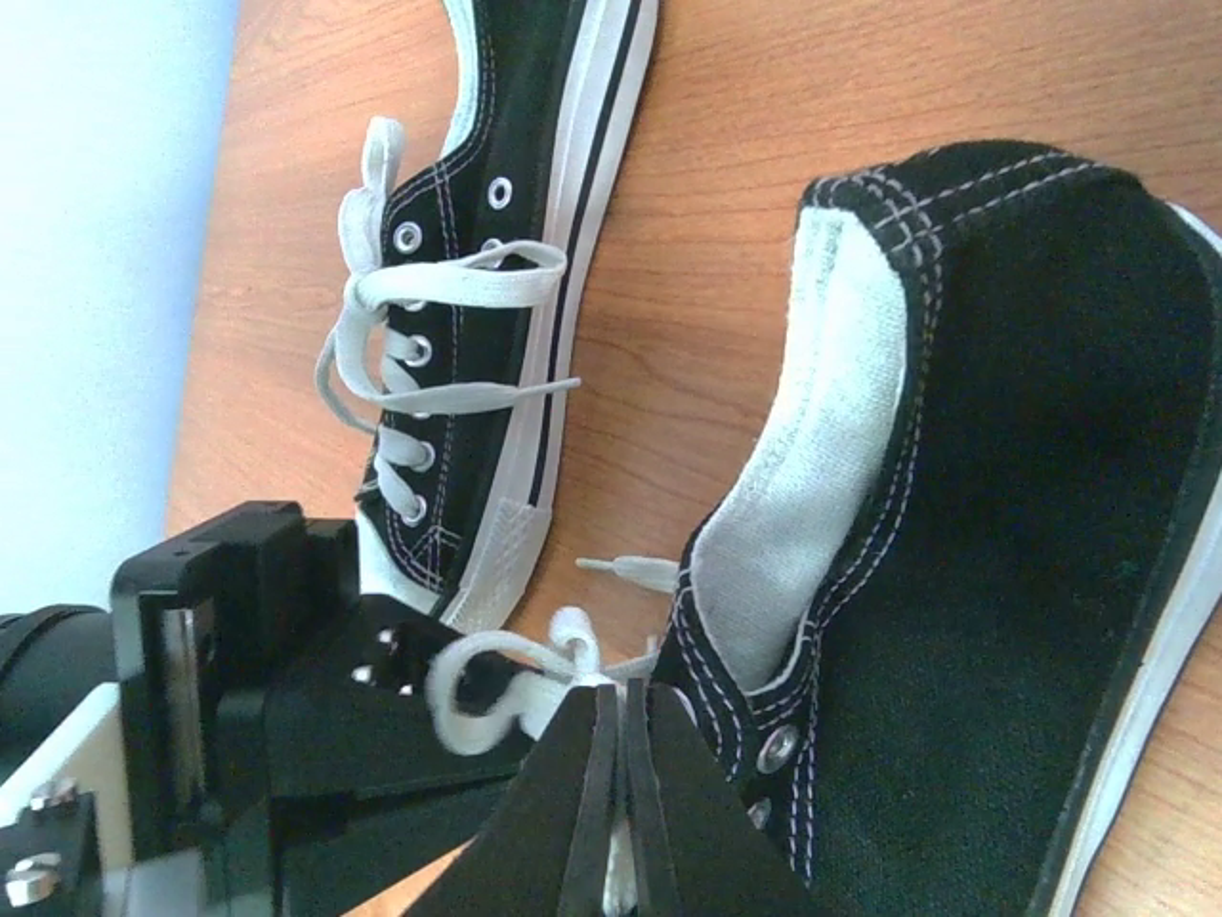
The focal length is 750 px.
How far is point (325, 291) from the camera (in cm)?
41.1
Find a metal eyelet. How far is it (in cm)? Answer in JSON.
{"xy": [503, 190], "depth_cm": 21.6}
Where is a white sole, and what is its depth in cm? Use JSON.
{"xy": [1165, 648], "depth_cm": 10.6}
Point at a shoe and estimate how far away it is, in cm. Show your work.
Pixel: (468, 256)
Endpoints: (349, 270), (575, 318)
Size in the image = √((575 − 349)² + (318 − 270)²) = 231 px
Real size ≈ 6.9 cm
Depth = focal length × real size / size in the image = 750 × 6.9 / 231 = 22.4 cm
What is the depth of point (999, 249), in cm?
9.2
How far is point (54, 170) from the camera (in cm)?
59.0
